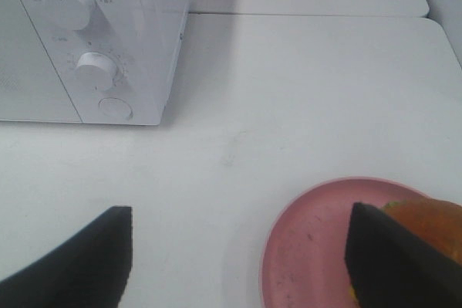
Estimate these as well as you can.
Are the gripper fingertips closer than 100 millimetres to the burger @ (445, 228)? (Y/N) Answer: N.
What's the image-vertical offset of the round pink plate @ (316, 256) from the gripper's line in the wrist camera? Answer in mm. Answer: 168 millimetres down.
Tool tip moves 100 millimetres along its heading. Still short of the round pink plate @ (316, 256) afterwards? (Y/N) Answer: Y.
